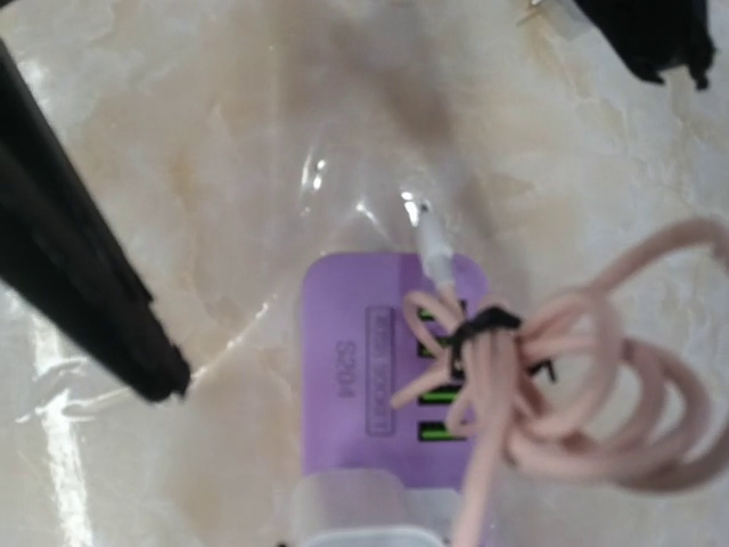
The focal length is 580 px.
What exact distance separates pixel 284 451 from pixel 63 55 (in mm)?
152

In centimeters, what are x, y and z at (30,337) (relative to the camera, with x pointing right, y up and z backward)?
(-10.7, -2.1, -17.3)

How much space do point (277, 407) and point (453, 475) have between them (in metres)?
0.059

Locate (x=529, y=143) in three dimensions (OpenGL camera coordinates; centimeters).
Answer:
(5.6, 4.3, -18.4)

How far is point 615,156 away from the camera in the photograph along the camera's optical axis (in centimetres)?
18.5

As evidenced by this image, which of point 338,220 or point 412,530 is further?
point 338,220

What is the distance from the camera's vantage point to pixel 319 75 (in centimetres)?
18.3

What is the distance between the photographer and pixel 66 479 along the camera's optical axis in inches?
6.69

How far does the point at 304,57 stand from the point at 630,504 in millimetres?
184

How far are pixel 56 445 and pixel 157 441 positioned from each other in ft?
0.114

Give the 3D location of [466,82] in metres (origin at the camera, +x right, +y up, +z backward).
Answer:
(0.035, 0.063, -0.184)

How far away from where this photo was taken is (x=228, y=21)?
183 mm

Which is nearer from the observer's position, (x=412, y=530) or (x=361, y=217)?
(x=412, y=530)

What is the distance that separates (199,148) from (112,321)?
0.127 meters

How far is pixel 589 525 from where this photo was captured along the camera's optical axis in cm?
17.6

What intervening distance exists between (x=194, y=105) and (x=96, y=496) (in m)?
0.130

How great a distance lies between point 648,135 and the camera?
0.186m

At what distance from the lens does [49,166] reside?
0.258ft

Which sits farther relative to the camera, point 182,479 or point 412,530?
point 182,479

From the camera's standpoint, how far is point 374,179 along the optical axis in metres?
0.181

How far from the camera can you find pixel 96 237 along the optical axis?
79mm
